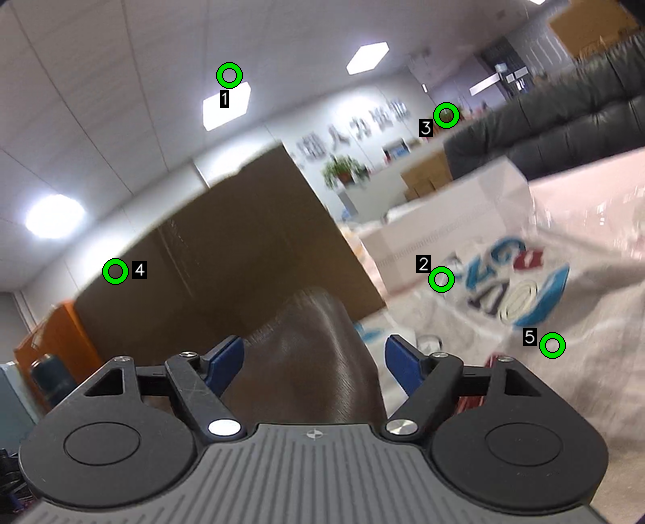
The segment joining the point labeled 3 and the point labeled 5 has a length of 12.5 ft.
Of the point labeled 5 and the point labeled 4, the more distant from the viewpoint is the point labeled 4.
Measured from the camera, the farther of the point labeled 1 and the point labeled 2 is the point labeled 1.
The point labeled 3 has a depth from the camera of 10.0 ft.
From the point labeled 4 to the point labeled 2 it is 1.4 ft.
